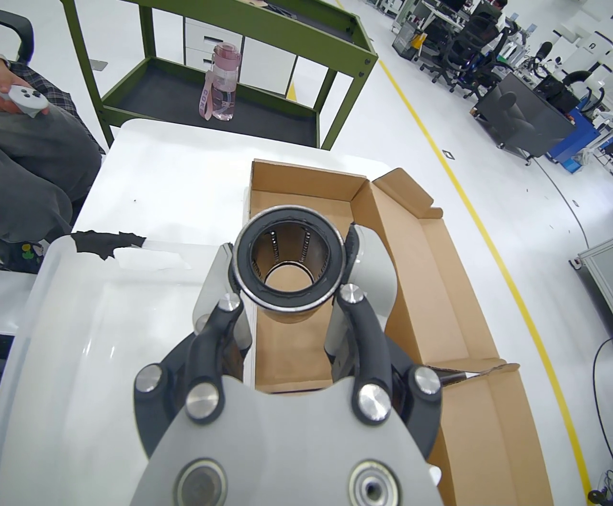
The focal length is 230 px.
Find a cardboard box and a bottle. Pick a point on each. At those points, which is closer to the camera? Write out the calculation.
Cardboard box: pixel (488, 455), depth ≈ 27.9 cm
Bottle: pixel (226, 57), depth ≈ 63.1 cm
Compare the depths: 27.9 < 63.1
Answer: cardboard box
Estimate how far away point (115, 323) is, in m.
0.271
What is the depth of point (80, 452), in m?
0.205
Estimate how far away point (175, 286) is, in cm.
30.8
